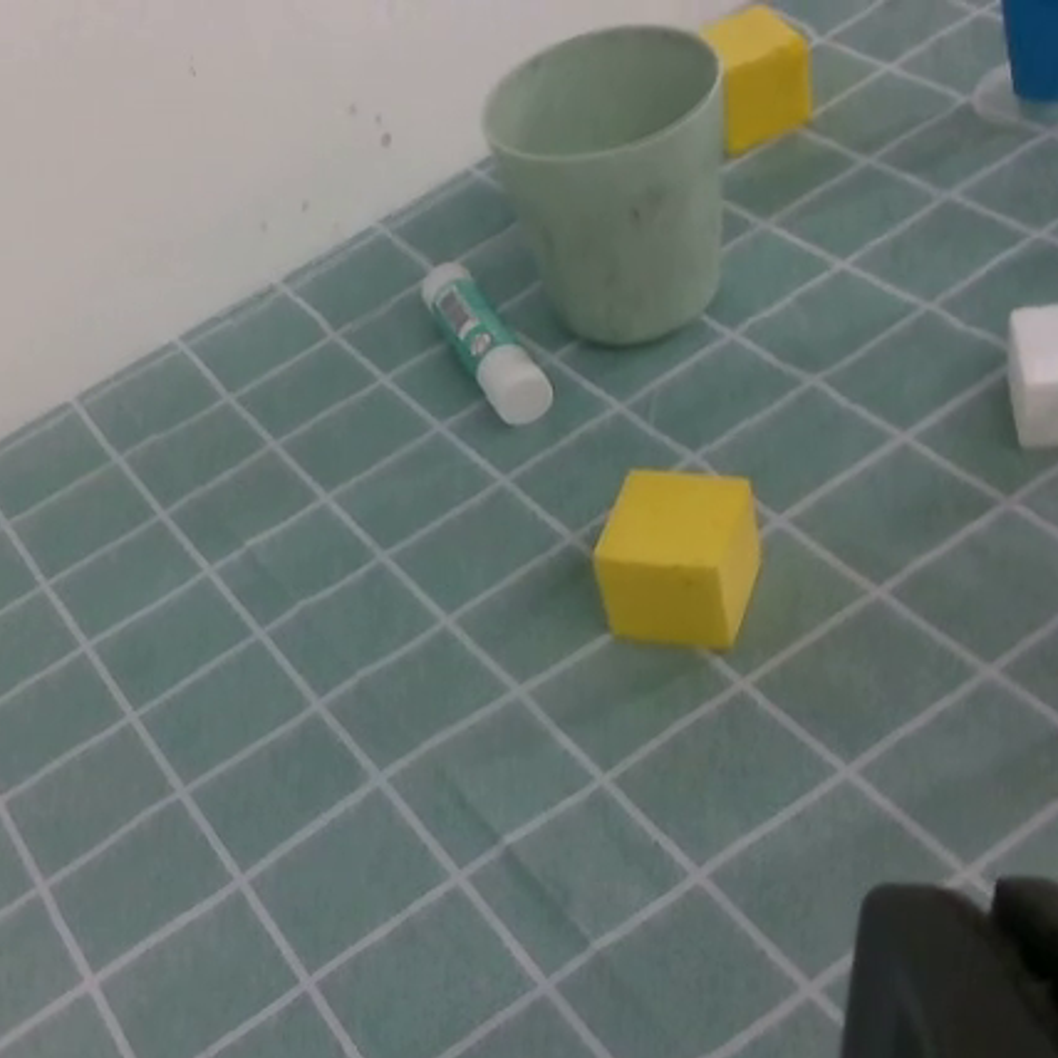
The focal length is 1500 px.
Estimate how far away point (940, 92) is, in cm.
58.2
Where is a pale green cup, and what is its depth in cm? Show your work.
Position in the image: (603, 130)
Opposite edges: (504, 185), (719, 185)
Size in the image = 719 - 504 = 215 px
Actual size ≈ 6.9 cm
Depth = focal length × actual size / size in the image = 1500 × 6.9 / 215 = 48.1 cm
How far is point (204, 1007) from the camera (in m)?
0.39
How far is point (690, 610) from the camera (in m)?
0.41
